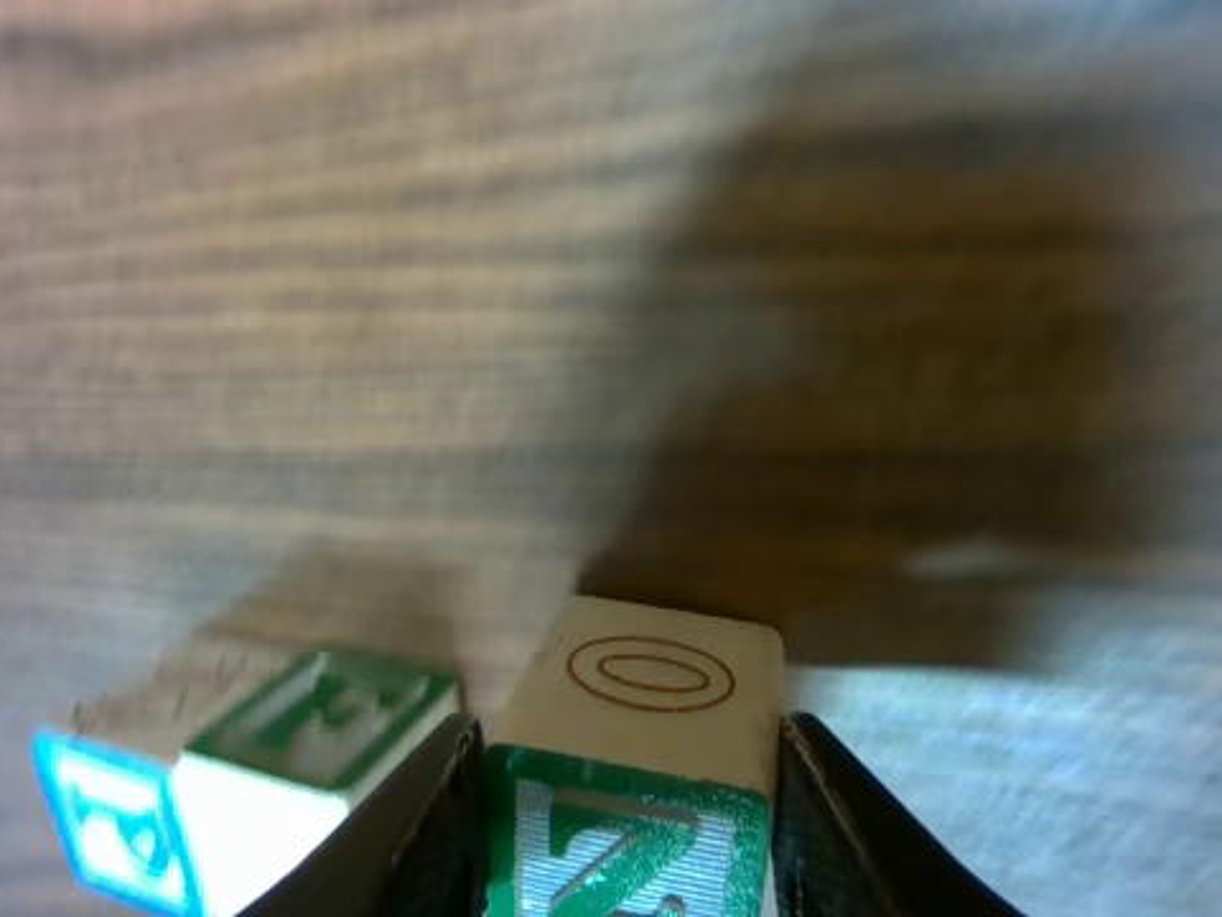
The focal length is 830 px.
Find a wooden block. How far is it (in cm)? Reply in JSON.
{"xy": [632, 739], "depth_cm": 8.4}
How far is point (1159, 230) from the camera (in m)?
0.08
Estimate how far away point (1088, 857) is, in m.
0.10
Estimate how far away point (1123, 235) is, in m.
0.08
